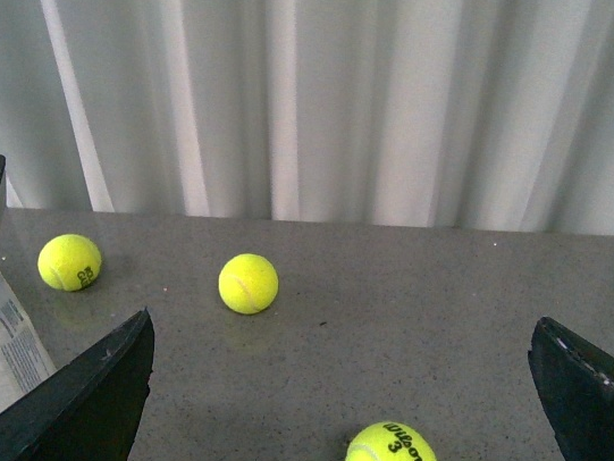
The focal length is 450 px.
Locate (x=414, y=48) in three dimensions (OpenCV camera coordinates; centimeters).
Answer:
(13.6, -23.0, 56.9)

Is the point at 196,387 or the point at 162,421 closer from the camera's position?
the point at 162,421

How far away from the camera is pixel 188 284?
56.4 cm

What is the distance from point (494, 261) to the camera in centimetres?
62.8

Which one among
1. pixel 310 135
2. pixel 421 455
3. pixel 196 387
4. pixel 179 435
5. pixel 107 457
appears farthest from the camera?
pixel 310 135

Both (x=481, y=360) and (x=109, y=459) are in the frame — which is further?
(x=481, y=360)

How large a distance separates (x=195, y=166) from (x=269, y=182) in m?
0.113

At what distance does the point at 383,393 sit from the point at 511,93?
1.418 ft

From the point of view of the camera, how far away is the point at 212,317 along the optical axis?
0.512 meters

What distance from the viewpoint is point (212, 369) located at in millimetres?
445

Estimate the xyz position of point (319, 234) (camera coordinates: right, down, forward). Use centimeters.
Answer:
(1.9, 0.6, 68.1)

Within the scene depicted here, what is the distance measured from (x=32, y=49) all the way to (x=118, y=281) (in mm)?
339

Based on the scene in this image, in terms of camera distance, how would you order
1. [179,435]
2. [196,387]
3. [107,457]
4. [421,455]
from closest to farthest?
[107,457], [421,455], [179,435], [196,387]

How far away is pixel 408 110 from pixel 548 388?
559 millimetres

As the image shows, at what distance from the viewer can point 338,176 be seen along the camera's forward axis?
676 mm

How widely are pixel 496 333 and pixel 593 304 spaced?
14.9cm

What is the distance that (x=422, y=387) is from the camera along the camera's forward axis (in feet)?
1.419

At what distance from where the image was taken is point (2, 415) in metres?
0.067

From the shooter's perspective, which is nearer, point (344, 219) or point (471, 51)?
point (471, 51)

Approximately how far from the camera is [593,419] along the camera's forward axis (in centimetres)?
8.2

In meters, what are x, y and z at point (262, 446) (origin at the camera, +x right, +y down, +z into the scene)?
(-0.037, 0.180, 0.375)

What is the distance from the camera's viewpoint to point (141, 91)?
633 millimetres

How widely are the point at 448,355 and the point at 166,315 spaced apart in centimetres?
31.2
